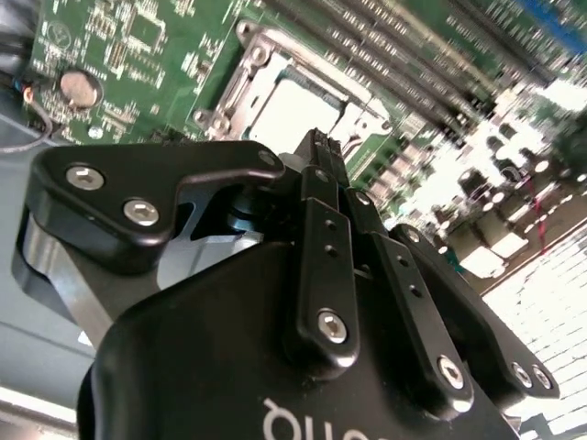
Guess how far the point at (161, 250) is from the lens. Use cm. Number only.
7.6
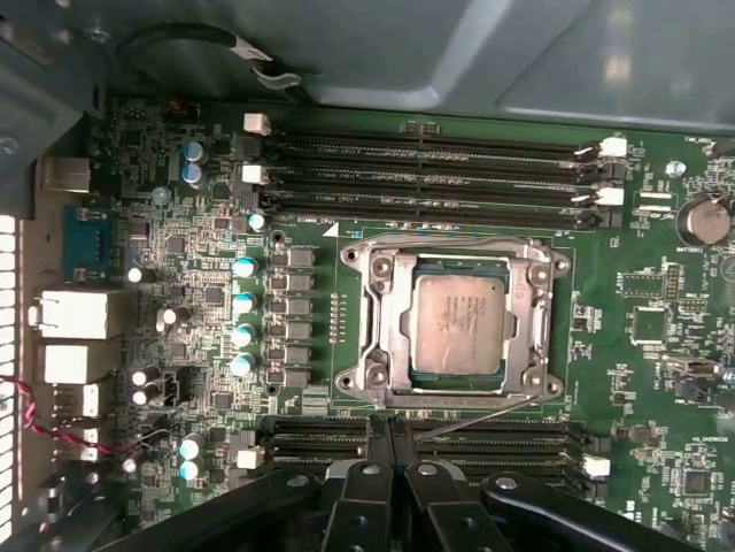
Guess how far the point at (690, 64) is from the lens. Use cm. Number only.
14.9
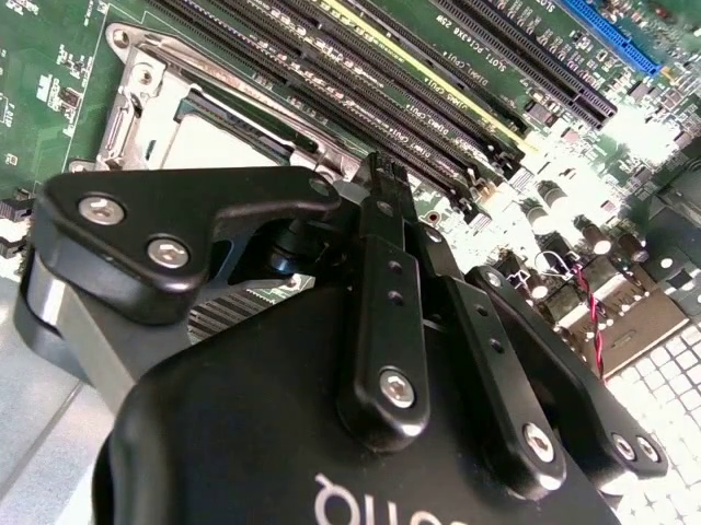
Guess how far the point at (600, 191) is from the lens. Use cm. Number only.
16.6
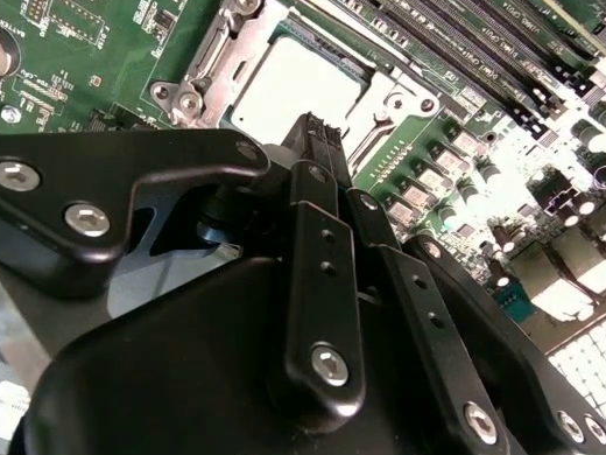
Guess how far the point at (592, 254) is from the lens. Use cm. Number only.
21.1
